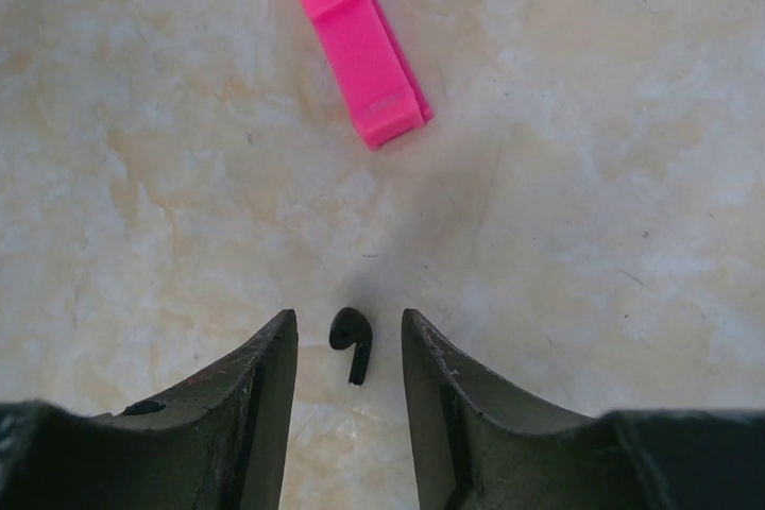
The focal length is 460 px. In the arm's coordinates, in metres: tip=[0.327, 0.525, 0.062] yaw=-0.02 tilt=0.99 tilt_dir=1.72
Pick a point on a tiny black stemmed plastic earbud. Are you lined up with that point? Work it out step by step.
Tiny black stemmed plastic earbud: at (350, 328)
Going straight down, the gripper lands at: (373, 318)
Offset right in the picture ≈ -0.009 m
Offset up in the picture ≈ -0.004 m
Picture right, in the arm's axes = (cos(yaw), sin(yaw)) = (cos(-0.02), sin(-0.02)) = (1.000, -0.020)
Picture up, in the arm's axes = (-sin(yaw), cos(yaw)) = (0.020, 1.000)
Move = offset right × picture right + offset up × picture up = -0.009 × (1.000, -0.020) + (-0.004) × (0.020, 1.000) = (-0.009, -0.004) m
Target = tip + move = (0.327, 0.525) + (-0.009, -0.004) = (0.318, 0.521) m
Length of the move = √((-0.009)² + (-0.004)²) = 0.010 m
Lined up (within 0.02 m)? 0.010 < 0.02, so yes
